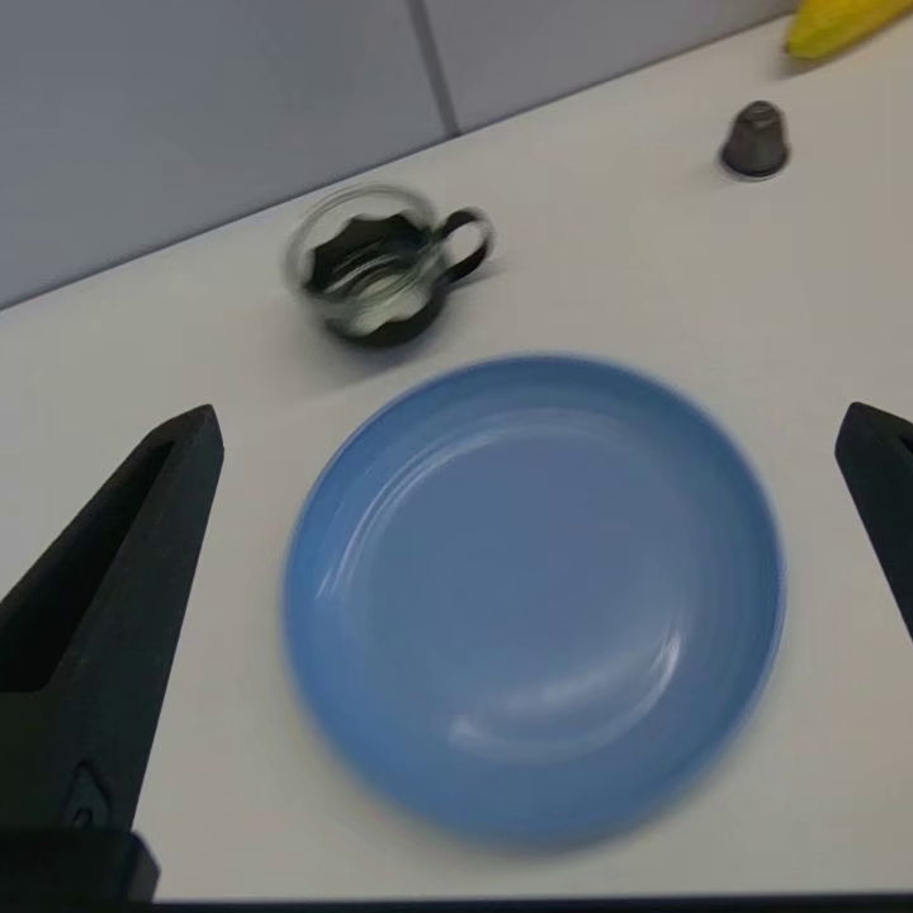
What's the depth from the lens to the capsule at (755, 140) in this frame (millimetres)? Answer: 408 mm
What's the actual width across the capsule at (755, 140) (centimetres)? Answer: 3.5 cm
